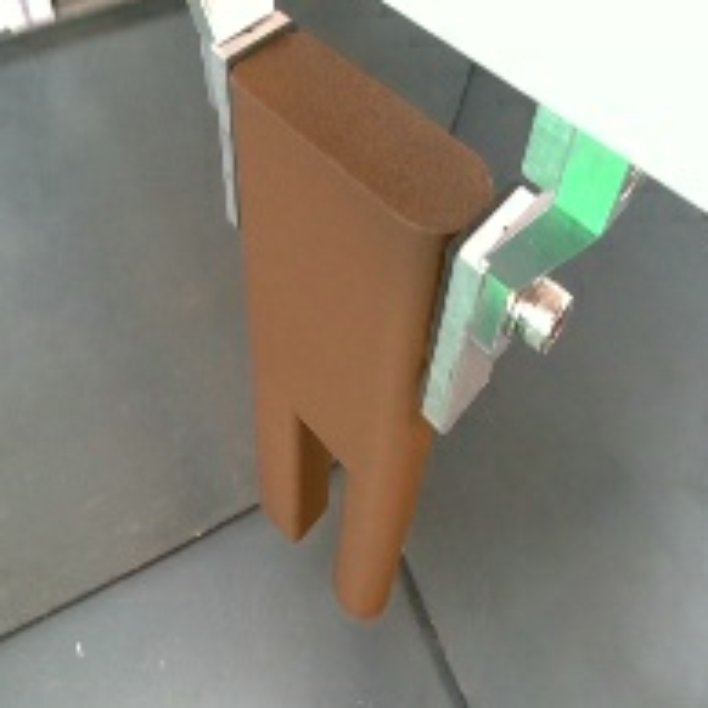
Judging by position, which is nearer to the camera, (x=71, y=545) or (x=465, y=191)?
(x=465, y=191)

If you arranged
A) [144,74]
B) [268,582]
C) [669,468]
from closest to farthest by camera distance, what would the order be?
[669,468] → [144,74] → [268,582]

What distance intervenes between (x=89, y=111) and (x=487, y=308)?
246 millimetres

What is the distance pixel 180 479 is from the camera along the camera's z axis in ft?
1.048

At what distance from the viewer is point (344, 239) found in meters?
0.129

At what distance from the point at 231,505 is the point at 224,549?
0.020 metres

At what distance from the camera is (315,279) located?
0.470ft

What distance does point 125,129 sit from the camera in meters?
0.286

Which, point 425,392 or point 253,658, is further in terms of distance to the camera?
point 253,658

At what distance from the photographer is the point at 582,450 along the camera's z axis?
28.5 cm

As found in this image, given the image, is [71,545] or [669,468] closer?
[669,468]

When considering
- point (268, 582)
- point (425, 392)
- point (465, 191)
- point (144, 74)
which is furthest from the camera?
point (268, 582)

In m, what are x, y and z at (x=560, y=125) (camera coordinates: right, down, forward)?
(0.033, -0.027, 0.095)

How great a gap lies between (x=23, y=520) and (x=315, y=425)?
0.206 meters

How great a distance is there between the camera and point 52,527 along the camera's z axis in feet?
0.968

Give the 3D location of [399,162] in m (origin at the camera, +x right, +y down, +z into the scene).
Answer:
(0.009, -0.030, 0.123)

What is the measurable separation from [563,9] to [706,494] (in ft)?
0.770

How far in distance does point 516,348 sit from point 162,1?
24.5 cm

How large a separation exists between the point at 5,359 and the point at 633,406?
308 mm

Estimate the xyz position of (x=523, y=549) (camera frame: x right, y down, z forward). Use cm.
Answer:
(8.6, 7.5, 29.3)

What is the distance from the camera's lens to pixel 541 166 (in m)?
0.100

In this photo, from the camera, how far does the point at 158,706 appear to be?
0.955ft

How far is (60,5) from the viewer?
639 millimetres
